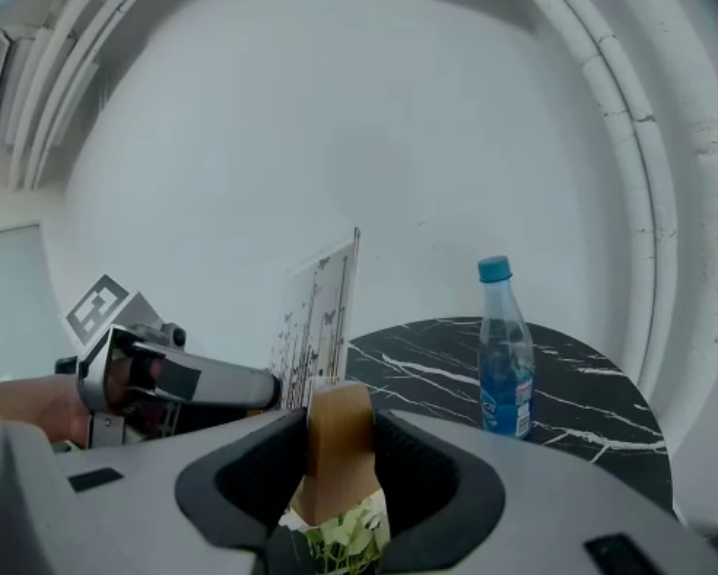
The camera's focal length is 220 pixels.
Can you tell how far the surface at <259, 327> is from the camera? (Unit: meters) approx. 0.806 m
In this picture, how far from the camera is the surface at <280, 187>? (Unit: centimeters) approx. 67.2 cm
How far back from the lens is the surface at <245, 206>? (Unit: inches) approx. 27.8 in
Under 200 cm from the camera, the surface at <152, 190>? yes
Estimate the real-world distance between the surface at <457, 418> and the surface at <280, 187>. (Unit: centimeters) approx. 76.6 cm
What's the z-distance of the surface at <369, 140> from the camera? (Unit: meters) approx. 0.595 m
